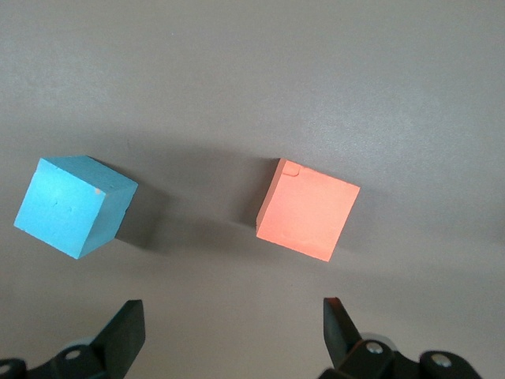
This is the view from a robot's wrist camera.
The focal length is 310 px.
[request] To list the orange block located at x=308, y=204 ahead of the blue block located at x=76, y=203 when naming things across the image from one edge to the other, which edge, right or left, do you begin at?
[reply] right
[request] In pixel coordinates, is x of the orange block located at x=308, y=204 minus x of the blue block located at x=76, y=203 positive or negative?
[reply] positive
